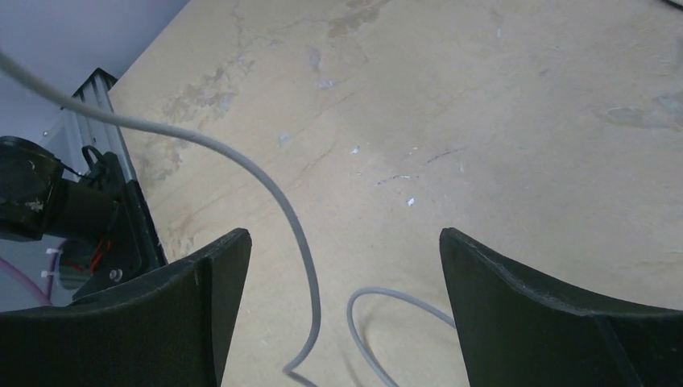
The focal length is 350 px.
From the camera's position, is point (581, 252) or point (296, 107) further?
point (296, 107)

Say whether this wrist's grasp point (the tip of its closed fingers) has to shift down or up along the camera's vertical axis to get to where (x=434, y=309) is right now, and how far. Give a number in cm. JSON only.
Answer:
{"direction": "down", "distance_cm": 6.1}

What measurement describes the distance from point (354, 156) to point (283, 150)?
0.263 ft

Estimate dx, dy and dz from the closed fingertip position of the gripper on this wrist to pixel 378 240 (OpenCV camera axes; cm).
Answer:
(2.5, 1.7, 12.5)

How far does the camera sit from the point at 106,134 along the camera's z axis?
500 mm

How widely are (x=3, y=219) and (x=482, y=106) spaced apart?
0.42 meters

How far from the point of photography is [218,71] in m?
0.43

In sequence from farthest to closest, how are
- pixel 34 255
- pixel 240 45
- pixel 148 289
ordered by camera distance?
pixel 34 255, pixel 240 45, pixel 148 289

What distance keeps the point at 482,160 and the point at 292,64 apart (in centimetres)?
23.1

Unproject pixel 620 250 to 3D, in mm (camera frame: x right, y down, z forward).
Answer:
(162, 30, 206)

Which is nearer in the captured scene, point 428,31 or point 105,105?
point 428,31

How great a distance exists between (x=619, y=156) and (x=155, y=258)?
420 mm

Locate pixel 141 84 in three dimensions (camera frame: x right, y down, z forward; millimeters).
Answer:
(-303, -168, 507)

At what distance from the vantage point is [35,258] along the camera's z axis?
469mm

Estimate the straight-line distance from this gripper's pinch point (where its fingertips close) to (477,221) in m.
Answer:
0.13

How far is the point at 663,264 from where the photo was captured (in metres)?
0.20

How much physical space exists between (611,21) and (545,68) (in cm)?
5.3

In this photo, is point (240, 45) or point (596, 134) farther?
point (240, 45)

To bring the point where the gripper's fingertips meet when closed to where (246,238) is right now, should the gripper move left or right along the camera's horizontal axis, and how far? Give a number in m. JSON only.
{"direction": "left", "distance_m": 0.041}

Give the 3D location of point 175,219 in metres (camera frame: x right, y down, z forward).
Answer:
(-0.191, 0.022, 0.385)

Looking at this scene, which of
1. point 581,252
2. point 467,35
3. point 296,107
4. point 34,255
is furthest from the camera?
point 34,255

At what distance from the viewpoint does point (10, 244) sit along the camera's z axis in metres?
0.51

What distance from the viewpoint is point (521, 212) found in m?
0.24

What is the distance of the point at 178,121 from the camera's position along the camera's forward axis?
1.436 feet

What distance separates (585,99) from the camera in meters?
0.24

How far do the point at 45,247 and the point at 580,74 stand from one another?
0.64 metres

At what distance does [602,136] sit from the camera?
0.23m
